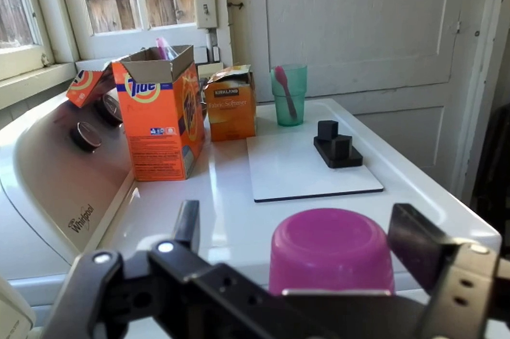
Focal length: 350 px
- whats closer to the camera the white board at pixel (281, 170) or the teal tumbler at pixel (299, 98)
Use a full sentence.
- Of the two, the white board at pixel (281, 170) and the teal tumbler at pixel (299, 98), the one nearest the camera is the white board.
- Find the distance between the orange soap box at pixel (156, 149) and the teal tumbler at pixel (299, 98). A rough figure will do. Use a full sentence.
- The orange soap box at pixel (156, 149) and the teal tumbler at pixel (299, 98) sit about 40 cm from each other.
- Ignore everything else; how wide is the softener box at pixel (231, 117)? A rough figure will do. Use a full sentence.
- The width across the softener box at pixel (231, 117) works out to 11 cm.
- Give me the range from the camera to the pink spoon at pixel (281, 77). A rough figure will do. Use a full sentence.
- The distance from the camera to the pink spoon at pixel (281, 77) is 84 cm.
